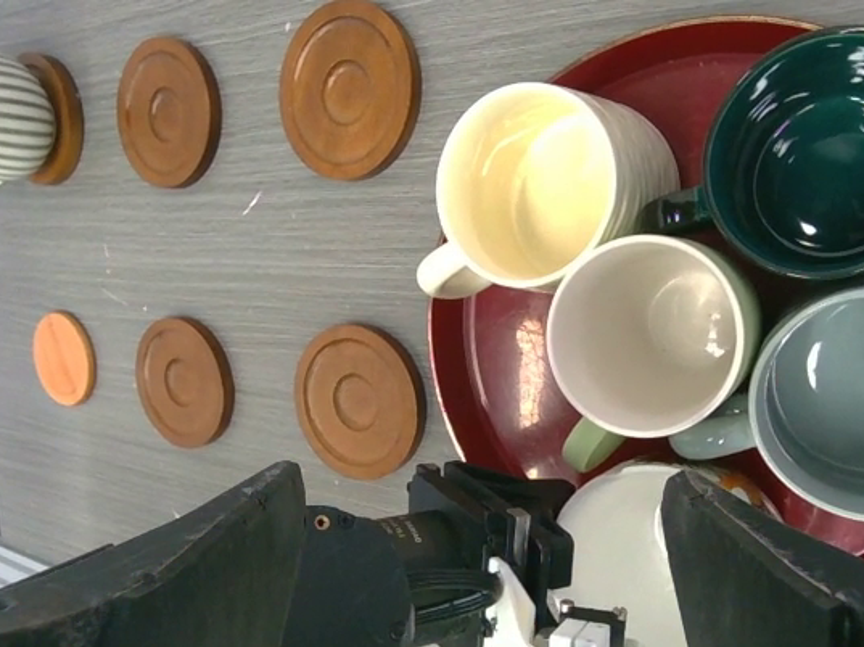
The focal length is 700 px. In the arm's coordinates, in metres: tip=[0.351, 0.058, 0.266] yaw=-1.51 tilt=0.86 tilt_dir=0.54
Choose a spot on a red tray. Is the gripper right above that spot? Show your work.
Red tray: at (668, 71)
Spot straight below the gripper: (683, 386)
Gap right in the picture ≈ -0.027 m
Gap up in the picture ≈ 0.154 m
Picture right, in the arm's axes = (cos(yaw), sin(yaw)) = (cos(-1.51), sin(-1.51)) = (0.061, -0.998)
Picture up, in the arm's axes = (-sin(yaw), cos(yaw)) = (0.998, 0.061)
Move = gap right × picture right + gap up × picture up = -0.027 × (0.061, -0.998) + 0.154 × (0.998, 0.061) = (0.152, 0.036) m
New position = tip + move = (0.351, 0.058) + (0.152, 0.036) = (0.503, 0.094) m
Distance to move = √(0.152² + 0.036²) = 0.156 m
Lined up (within 0.02 m)? 0.156 ≥ 0.02, so no
